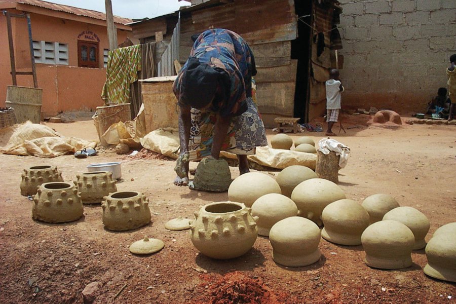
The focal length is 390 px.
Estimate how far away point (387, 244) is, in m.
2.19
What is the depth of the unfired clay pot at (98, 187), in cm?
345.3
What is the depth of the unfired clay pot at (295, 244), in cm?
227.0
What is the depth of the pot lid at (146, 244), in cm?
249.0
